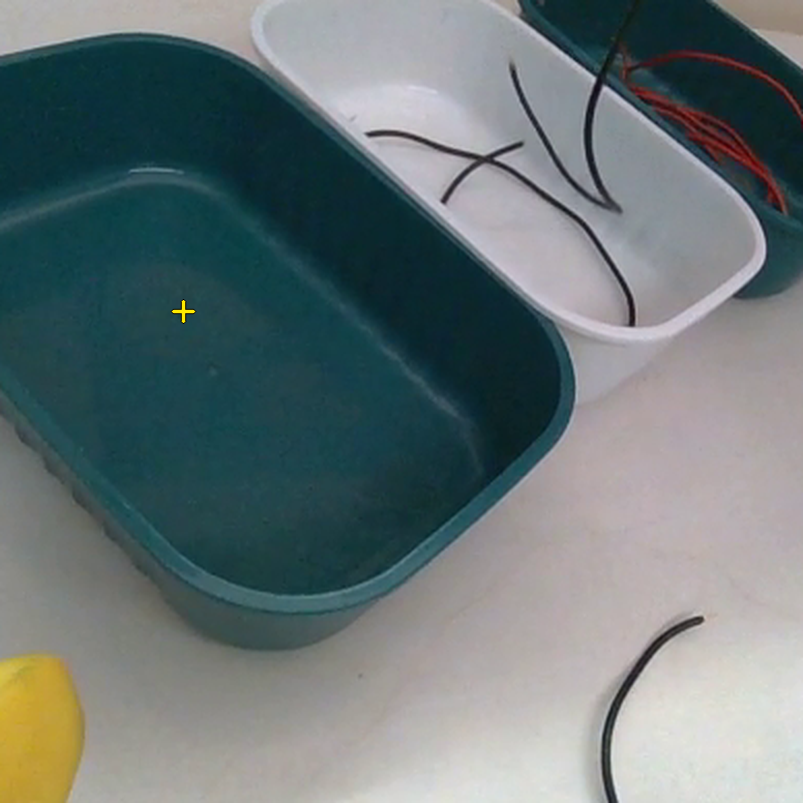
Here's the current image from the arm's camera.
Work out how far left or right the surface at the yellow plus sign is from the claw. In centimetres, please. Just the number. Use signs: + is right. -12.1
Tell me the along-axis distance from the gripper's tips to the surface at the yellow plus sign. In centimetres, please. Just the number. 24.2
